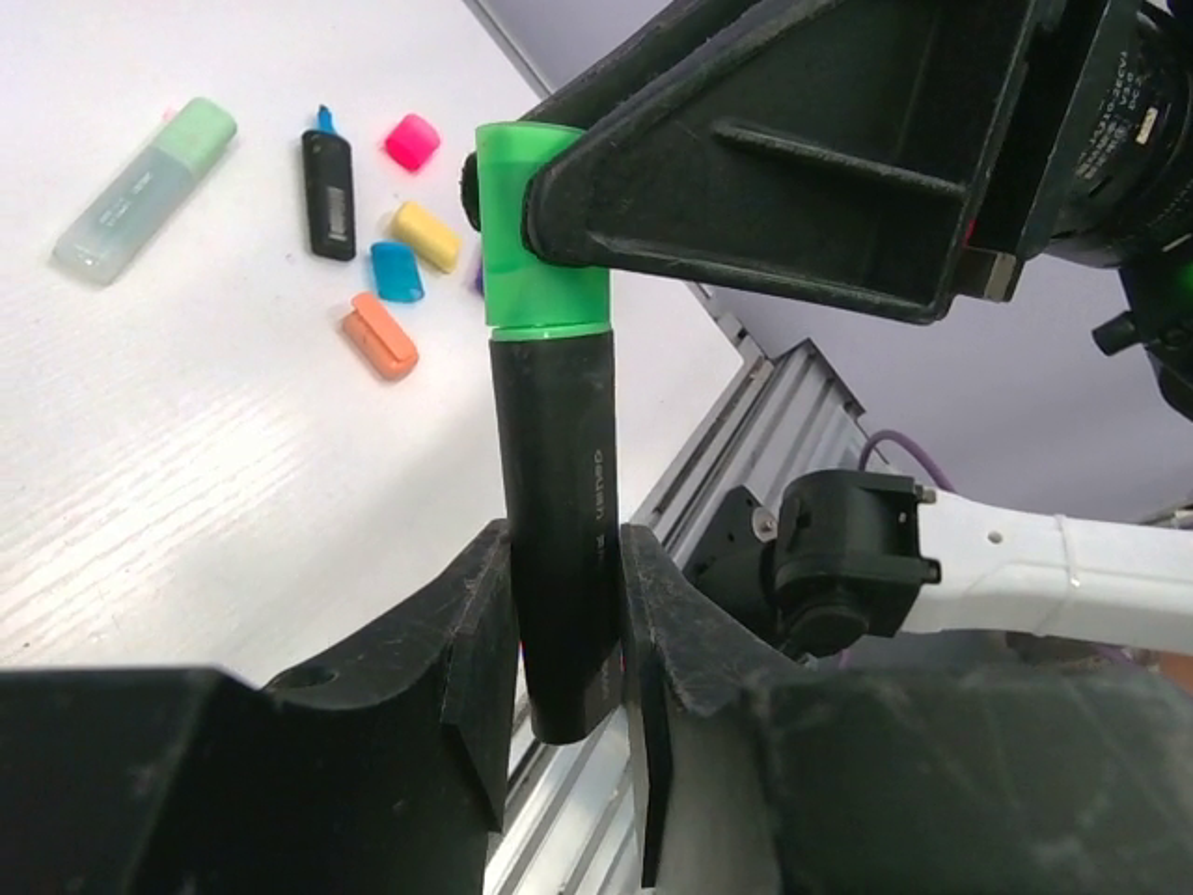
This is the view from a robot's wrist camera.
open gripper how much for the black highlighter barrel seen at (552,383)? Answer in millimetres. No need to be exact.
19 millimetres
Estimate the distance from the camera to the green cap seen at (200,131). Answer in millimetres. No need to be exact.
354 millimetres
